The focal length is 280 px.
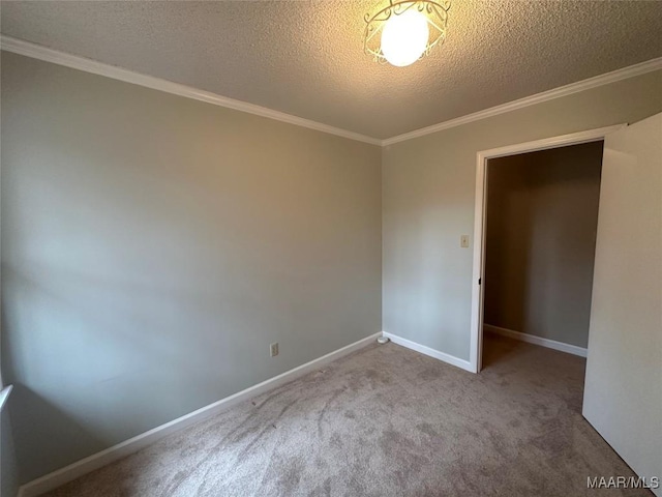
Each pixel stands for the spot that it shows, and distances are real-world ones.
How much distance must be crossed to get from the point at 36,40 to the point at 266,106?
1.29 metres

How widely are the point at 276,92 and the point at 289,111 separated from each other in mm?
351

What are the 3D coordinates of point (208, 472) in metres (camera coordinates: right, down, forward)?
(-0.73, 1.33, 1.66)

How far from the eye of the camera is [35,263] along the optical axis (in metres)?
1.50

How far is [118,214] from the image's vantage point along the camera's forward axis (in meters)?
1.72

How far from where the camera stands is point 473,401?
2270 millimetres

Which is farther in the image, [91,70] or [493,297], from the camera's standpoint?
[493,297]

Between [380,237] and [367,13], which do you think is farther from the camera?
[380,237]

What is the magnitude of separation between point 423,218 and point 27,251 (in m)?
3.01

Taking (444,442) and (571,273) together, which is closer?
(444,442)

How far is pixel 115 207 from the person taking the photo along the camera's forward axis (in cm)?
171

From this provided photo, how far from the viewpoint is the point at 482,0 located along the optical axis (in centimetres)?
121

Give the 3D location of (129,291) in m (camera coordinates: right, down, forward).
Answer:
(-1.28, 0.27, 1.78)

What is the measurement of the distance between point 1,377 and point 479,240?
3.33m

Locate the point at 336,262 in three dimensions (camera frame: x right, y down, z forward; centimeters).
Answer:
(6, 15, 293)

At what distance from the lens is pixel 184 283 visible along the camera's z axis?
1.99 m

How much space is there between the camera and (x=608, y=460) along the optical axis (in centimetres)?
168

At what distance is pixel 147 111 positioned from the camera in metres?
1.79

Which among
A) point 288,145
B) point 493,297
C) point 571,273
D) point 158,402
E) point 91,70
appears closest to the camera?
point 91,70

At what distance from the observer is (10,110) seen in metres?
1.41

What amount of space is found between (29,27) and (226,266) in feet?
5.19

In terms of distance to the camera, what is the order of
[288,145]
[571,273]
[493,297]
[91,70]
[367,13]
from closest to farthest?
[367,13]
[91,70]
[288,145]
[571,273]
[493,297]

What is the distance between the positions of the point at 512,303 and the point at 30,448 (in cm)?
444
